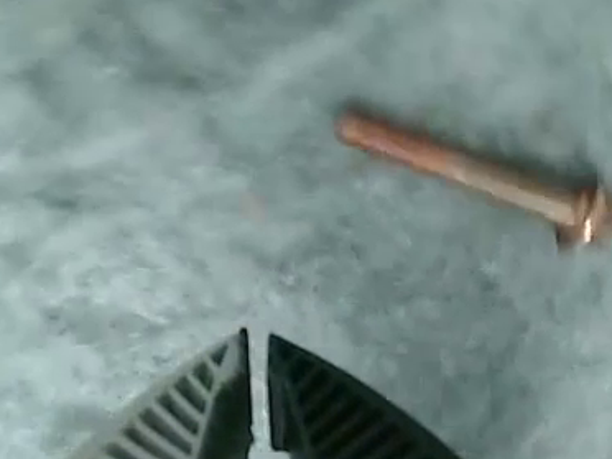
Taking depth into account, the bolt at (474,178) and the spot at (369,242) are 3.4 centimeters apart.
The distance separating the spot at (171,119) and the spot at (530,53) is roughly 9.3 centimeters.
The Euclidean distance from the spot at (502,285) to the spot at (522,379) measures 3.3 centimeters.
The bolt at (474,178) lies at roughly 19.6 centimeters from the camera.
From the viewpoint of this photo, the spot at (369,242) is 20.7 centimeters away.
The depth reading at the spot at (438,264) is 20.9 centimeters.
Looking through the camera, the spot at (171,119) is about 19.7 centimeters away.
